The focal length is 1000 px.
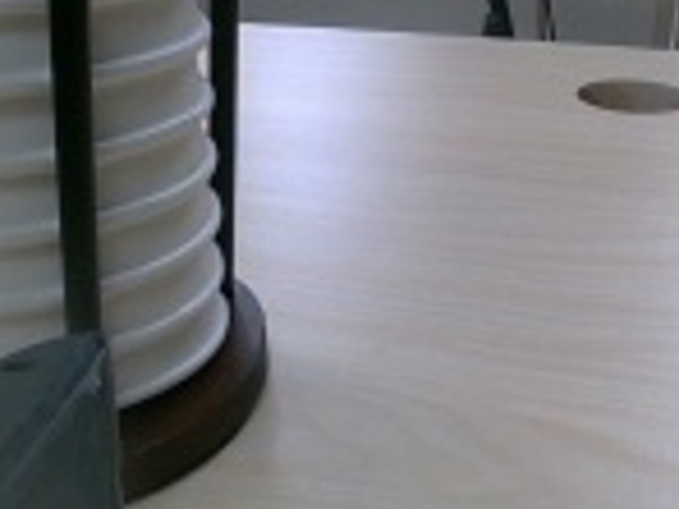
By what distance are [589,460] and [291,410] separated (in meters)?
0.069

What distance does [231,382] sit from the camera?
0.224 m

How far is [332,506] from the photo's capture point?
20.1 centimetres

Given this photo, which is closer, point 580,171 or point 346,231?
point 346,231

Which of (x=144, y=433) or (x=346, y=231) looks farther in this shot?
(x=346, y=231)

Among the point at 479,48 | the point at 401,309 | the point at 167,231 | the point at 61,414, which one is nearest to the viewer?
the point at 61,414

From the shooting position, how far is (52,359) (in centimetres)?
9.5

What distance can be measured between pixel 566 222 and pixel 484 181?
0.144 feet

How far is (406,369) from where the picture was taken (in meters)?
0.248

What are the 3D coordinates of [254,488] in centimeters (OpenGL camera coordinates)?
(-1.8, -4.9, -20.8)

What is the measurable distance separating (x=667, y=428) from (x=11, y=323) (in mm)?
142

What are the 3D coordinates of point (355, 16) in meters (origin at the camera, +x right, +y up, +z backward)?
(0.027, 0.378, -1.622)

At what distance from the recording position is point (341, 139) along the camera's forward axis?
39.8cm

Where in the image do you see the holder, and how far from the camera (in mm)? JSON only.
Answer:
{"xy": [204, 424], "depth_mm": 213}

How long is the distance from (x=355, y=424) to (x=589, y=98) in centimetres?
26.1

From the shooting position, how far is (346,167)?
0.374 meters

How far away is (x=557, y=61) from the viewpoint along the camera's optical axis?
0.494 m

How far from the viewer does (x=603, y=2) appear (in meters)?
1.523
